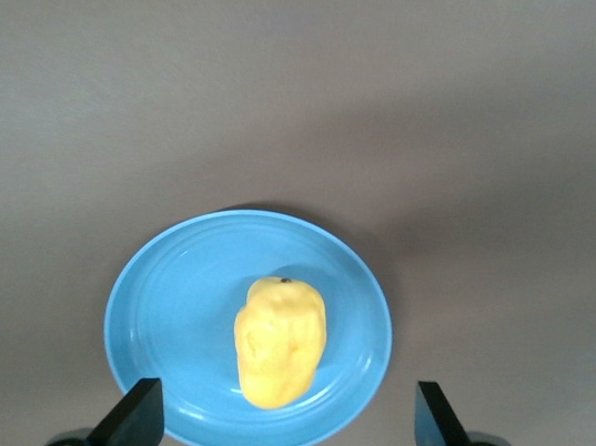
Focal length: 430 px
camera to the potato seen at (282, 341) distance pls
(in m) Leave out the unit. 0.265
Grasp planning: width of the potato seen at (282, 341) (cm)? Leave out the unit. 5.7
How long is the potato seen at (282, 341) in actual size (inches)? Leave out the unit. 3.4
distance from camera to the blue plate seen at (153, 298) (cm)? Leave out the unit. 30.1
